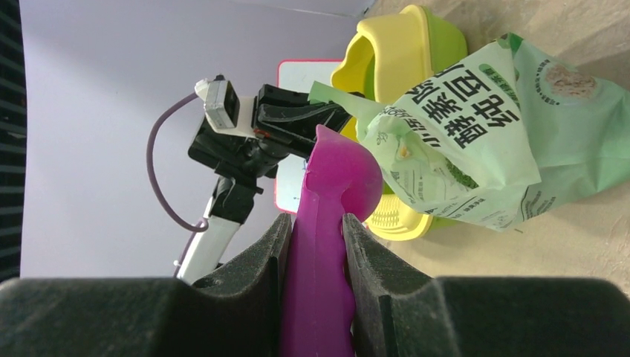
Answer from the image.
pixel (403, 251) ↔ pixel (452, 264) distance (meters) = 0.176
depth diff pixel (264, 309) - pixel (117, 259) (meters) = -0.831
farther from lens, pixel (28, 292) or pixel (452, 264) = pixel (452, 264)
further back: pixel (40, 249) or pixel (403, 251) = pixel (40, 249)
